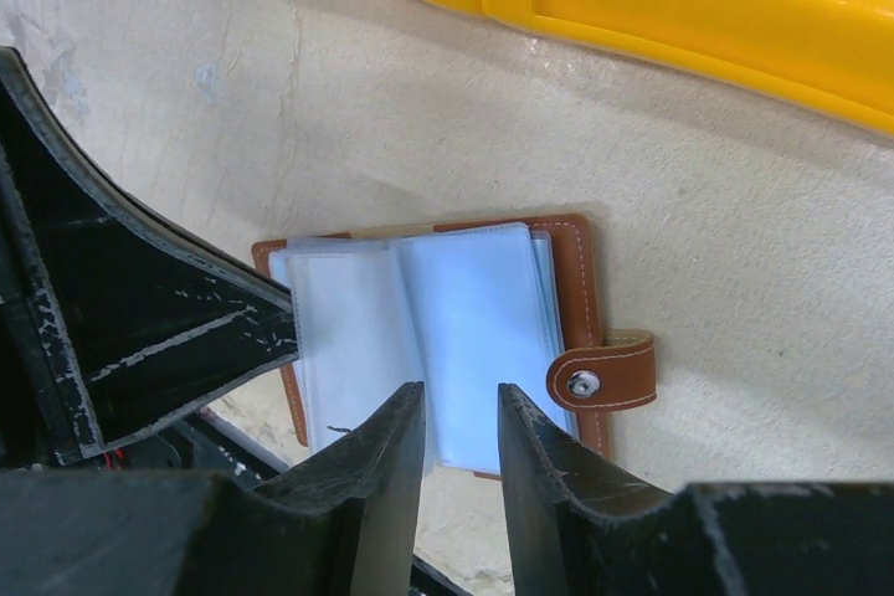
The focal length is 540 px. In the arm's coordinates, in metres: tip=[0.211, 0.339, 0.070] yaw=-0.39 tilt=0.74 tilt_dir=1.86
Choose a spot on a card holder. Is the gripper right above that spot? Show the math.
Card holder: pixel (604, 356)
Going straight down, the gripper lands at: (526, 351)
Offset right in the image ≈ 0.029 m
Offset up in the image ≈ 0.008 m
Image right, in the arm's axes = (cos(yaw), sin(yaw)) = (cos(-0.39), sin(-0.39)) = (0.925, -0.380)
Image up, in the arm's axes = (-sin(yaw), cos(yaw)) = (0.380, 0.925)
Move = offset right × image right + offset up × image up = 0.029 × (0.925, -0.380) + 0.008 × (0.380, 0.925) = (0.030, -0.004) m
Target = tip + move = (0.211, 0.339) + (0.030, -0.004) = (0.241, 0.335) m
Distance to move = √(0.030² + (-0.004)²) = 0.030 m
Lined up (within 0.02 m)? 0.030 ≥ 0.02, so no
